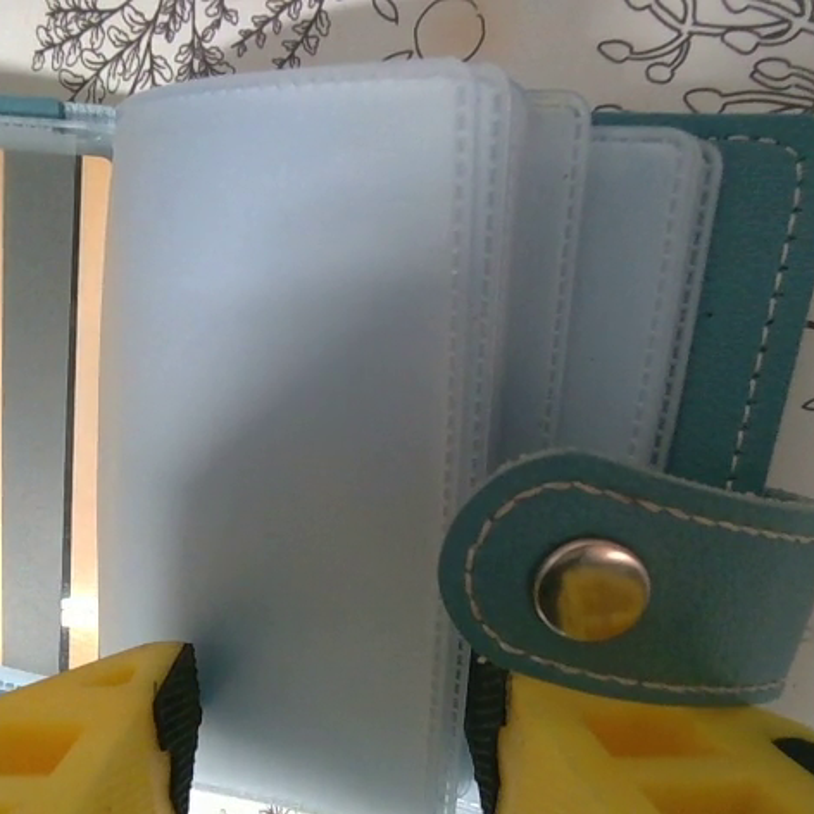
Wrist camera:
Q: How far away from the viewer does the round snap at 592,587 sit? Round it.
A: 7 centimetres or so.
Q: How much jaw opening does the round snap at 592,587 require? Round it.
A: 1 centimetre
